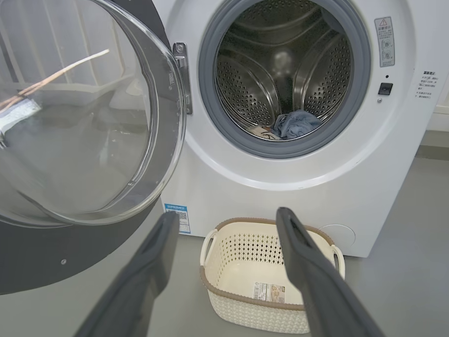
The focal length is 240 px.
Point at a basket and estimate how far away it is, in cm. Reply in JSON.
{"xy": [243, 273], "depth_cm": 60.6}
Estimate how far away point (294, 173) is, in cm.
54.8
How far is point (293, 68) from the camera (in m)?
0.72
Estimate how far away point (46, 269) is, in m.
0.29
